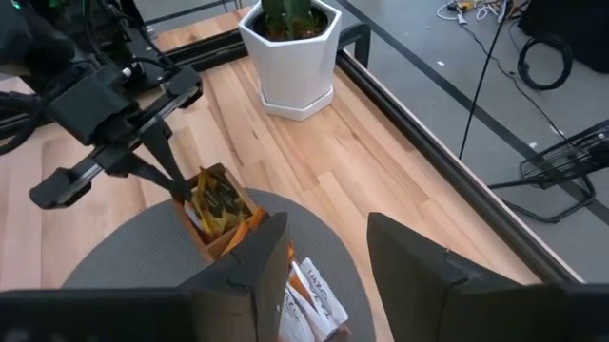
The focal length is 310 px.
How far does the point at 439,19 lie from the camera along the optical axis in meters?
2.156

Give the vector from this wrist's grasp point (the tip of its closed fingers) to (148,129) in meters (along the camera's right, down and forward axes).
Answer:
(-0.154, -0.059, 0.179)

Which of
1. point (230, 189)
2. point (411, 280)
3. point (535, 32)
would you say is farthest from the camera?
point (535, 32)

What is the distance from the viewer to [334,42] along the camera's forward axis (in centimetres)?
43.6

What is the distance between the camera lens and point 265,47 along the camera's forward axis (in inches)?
15.84

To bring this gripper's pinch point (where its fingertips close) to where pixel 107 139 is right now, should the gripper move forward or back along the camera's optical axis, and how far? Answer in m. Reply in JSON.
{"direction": "forward", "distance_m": 0.169}

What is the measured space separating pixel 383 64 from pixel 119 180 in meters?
1.768

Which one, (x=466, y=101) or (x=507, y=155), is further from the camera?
(x=466, y=101)

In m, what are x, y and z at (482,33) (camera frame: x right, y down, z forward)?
(1.201, -0.926, 2.027)

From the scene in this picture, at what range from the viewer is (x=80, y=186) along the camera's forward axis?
28.7 cm

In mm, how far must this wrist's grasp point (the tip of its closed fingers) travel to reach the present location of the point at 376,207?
312

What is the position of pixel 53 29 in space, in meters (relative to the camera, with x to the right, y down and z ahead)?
(-0.210, -0.121, 0.259)

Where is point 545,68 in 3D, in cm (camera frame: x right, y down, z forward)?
(138.4, -59.2, 173.2)

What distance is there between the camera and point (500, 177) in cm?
138.3

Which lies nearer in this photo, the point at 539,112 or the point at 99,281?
the point at 99,281

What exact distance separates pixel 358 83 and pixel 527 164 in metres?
1.002

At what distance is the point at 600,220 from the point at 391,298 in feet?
5.460

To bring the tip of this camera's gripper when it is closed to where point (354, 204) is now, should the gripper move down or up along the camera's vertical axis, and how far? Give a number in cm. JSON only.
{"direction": "down", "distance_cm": 2.4}

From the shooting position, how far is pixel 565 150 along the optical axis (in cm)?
111.7

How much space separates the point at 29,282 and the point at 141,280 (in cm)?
14.3

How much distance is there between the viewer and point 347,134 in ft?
1.587

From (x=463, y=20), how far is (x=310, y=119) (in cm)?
219.4

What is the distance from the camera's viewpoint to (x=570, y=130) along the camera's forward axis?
4.958ft

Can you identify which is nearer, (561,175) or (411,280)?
(411,280)

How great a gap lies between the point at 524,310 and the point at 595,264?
156.6cm

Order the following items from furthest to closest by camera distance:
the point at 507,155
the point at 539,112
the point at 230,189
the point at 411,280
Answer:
the point at 539,112
the point at 507,155
the point at 230,189
the point at 411,280

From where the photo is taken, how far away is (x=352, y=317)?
13.02 inches
